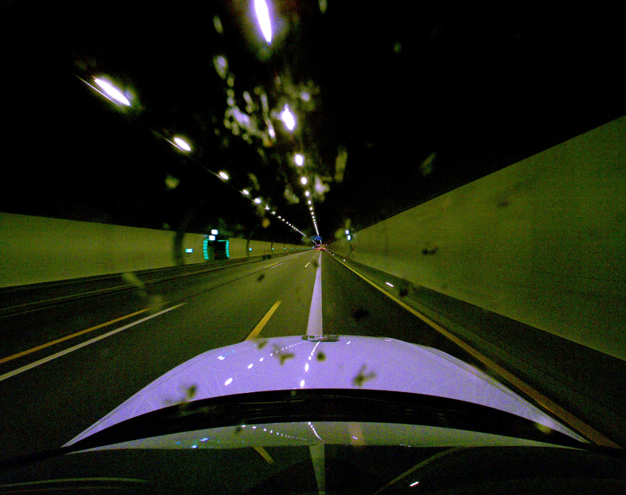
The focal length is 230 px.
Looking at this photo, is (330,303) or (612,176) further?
(330,303)

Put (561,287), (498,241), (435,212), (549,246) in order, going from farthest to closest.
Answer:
1. (435,212)
2. (498,241)
3. (549,246)
4. (561,287)

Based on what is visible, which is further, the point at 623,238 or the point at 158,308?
the point at 158,308

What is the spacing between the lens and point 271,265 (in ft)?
67.4

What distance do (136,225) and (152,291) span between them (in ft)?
34.4

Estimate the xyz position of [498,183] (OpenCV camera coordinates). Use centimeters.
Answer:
(388, -132, 501)

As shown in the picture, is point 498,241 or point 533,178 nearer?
point 533,178

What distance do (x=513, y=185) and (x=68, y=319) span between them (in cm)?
971

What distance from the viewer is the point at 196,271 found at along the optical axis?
13980 millimetres

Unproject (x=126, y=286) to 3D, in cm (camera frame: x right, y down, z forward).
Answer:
(-725, 151, 890)

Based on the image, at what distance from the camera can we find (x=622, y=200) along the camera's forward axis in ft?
9.99

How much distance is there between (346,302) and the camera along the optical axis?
21.5 feet

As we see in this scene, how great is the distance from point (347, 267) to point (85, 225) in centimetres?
1597

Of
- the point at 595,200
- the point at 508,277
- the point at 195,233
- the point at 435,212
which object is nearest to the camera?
the point at 595,200

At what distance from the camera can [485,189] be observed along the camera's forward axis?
5.39 meters

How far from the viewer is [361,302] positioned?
21.4 ft

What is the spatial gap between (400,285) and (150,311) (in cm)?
778

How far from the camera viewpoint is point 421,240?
29.9 feet

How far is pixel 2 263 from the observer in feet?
31.1

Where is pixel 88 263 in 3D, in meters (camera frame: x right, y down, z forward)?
(-12.65, 0.96, 12.97)

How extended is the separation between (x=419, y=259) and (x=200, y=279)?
10320 mm

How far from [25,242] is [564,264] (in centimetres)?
1796

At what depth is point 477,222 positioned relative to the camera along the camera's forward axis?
19.2 ft
